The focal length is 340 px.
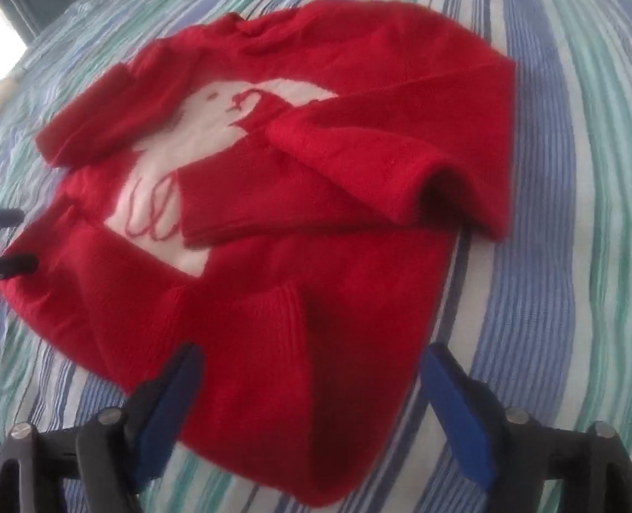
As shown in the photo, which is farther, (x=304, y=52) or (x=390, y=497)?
(x=304, y=52)

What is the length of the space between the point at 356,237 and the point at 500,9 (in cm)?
28.8

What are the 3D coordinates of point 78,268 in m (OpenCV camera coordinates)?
(-0.154, 0.008, 0.180)

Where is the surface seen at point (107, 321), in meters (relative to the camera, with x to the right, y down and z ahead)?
(-0.114, 0.036, 0.157)

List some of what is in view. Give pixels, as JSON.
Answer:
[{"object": "striped bedspread", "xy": [605, 154]}]

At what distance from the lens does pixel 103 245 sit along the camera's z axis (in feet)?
0.624

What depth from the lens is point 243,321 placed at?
0.160m

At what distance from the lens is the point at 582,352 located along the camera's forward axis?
0.408ft

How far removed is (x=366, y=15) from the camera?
0.753 ft

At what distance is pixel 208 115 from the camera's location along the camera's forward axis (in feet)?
0.782

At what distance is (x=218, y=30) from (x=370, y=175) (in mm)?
267

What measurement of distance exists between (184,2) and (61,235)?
16.29 inches

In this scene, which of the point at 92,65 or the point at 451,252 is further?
the point at 92,65

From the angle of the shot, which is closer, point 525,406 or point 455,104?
point 525,406

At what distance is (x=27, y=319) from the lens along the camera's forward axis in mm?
176

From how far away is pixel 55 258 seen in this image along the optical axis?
0.212 m

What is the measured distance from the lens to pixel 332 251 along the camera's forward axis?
16.8cm

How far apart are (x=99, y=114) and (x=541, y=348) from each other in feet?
1.276
